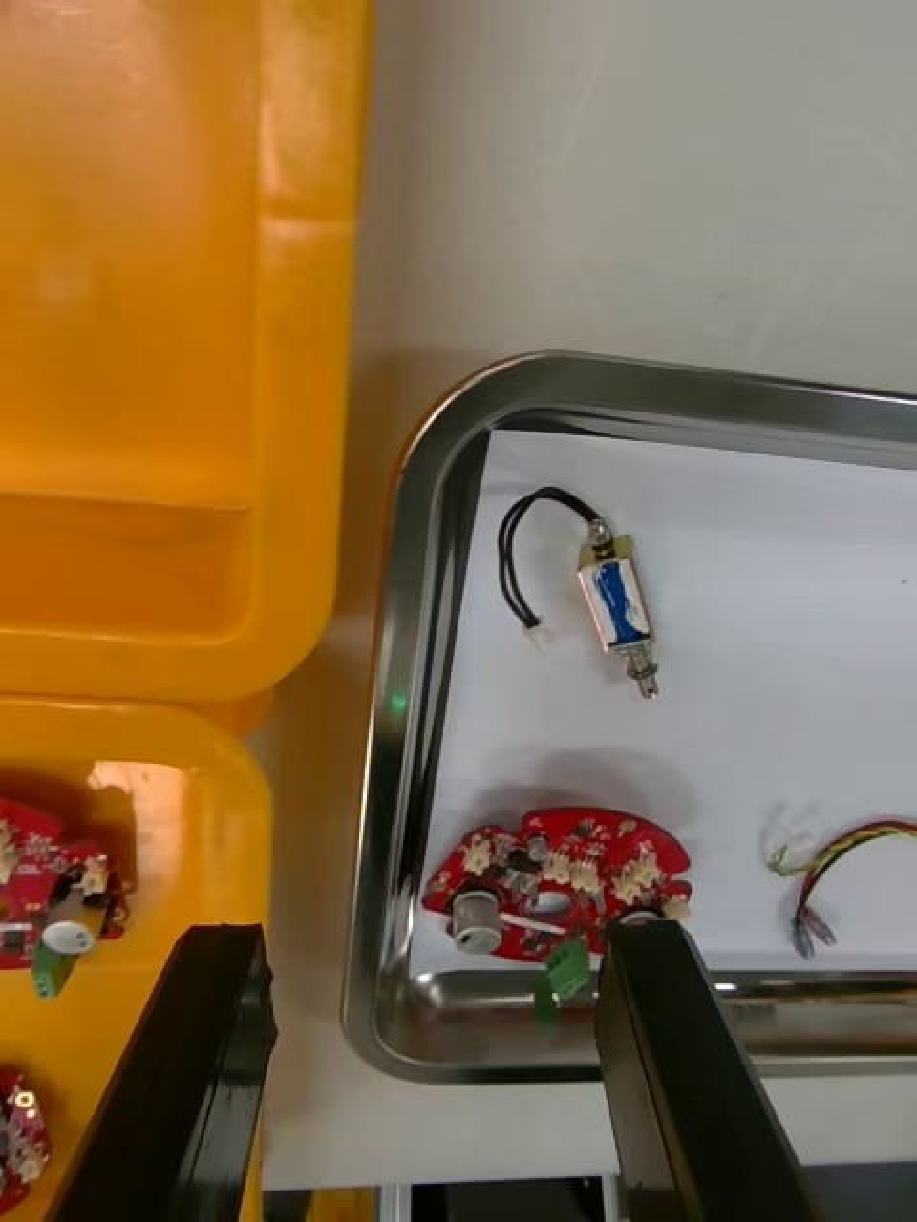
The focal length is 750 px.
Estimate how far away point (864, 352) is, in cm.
20.8
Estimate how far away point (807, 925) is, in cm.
29.5
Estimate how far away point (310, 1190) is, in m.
0.35
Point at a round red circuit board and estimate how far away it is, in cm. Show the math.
Pixel: (549, 881)
Endpoints: (422, 898), (686, 869)
Size in pixels = √((686 − 422)² + (898 − 869)²) = 266 px
Physical size ≈ 9.3 cm
Depth = focal length × physical size / size in pixels = 750 × 9.3 / 266 = 26.2 cm
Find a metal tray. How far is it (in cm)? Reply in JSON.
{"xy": [438, 485], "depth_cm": 18.1}
